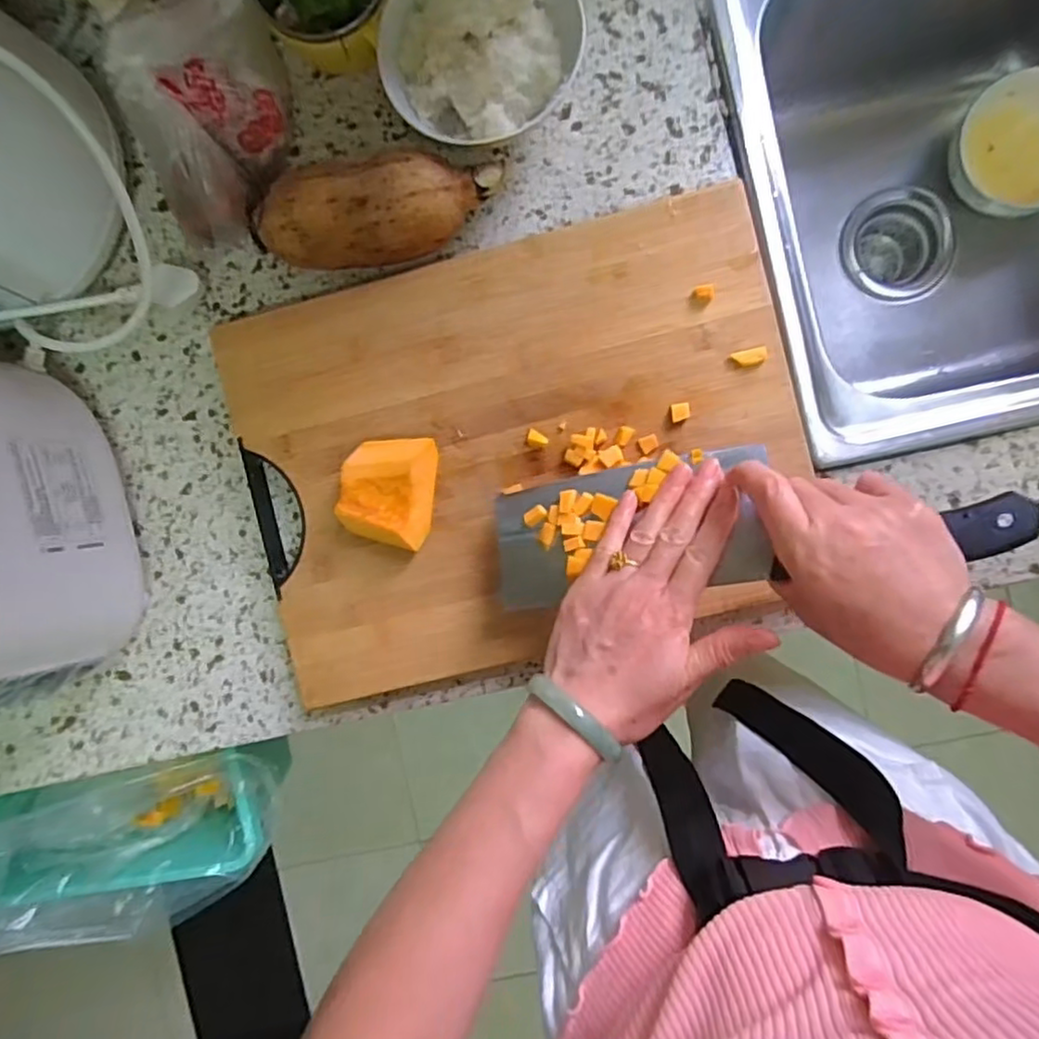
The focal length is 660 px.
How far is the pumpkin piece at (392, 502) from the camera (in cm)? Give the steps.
Endpoints: (409, 437), (409, 552)
Actual span ≈ 8.1 cm
Span in the image = 552 − 437 = 115 px
Depth = focal length × actual span / span in the image = 660 × 8.1 / 115 = 46.5 cm
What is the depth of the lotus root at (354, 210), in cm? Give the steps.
Endpoints: (255, 227), (478, 195)
Actual span ≈ 16.2 cm
Span in the image = √((478 − 255)² + (227 − 195)²) = 225 px
Depth = focal length × actual span / span in the image = 660 × 16.2 / 225 = 47.5 cm
